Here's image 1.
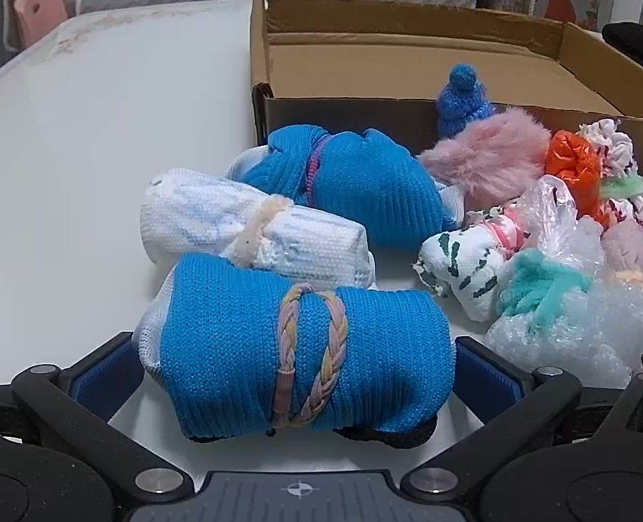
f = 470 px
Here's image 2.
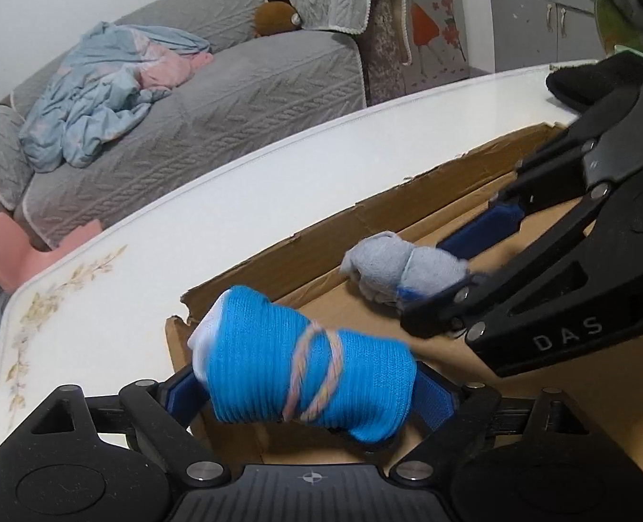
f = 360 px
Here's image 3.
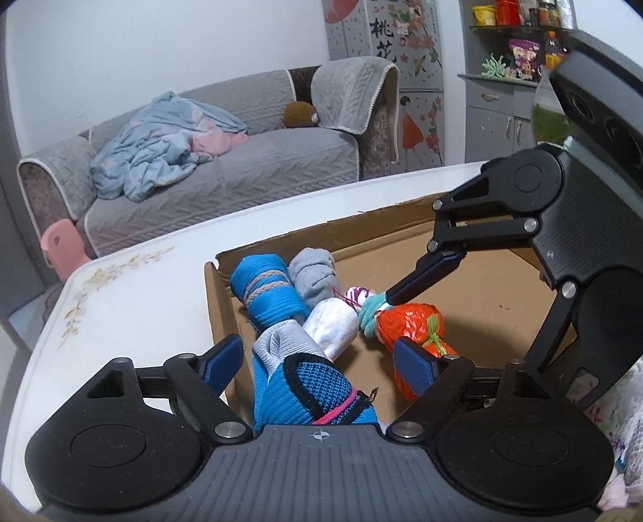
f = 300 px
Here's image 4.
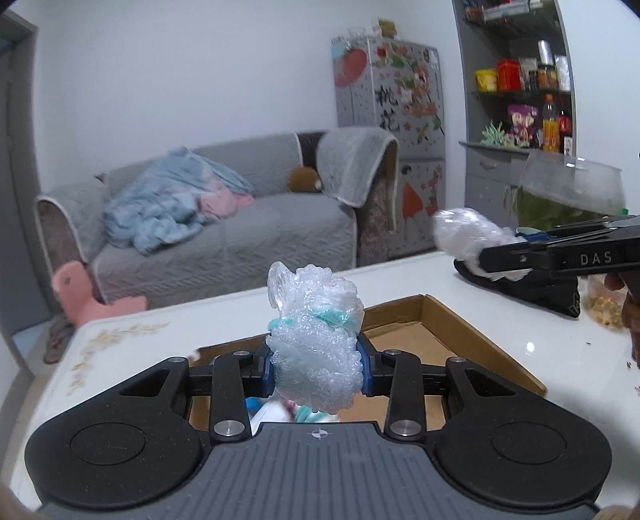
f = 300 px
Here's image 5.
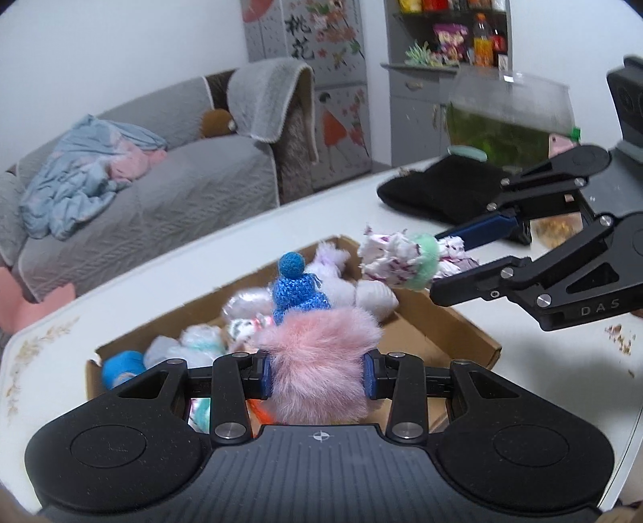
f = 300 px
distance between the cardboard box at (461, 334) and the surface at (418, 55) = 141.7 centimeters
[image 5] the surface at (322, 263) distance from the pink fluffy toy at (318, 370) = 21.8 centimeters
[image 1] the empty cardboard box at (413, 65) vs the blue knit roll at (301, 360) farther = the empty cardboard box
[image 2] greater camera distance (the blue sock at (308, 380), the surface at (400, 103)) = the surface at (400, 103)
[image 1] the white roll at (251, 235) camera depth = 15.0 centimeters
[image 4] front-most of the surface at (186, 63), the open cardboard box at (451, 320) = the open cardboard box at (451, 320)
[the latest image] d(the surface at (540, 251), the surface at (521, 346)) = 20.2 centimeters
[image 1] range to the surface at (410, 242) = 18.1 centimeters
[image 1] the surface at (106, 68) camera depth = 37.0 centimeters
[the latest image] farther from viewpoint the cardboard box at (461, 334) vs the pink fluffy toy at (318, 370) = the cardboard box
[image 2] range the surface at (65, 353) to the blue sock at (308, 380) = 26.0 centimeters
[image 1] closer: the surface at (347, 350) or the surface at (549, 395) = the surface at (549, 395)
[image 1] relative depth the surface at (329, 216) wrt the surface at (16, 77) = -21.3 centimeters
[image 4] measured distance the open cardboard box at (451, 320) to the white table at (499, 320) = 12.4 centimeters
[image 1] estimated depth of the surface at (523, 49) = 42.1 centimeters
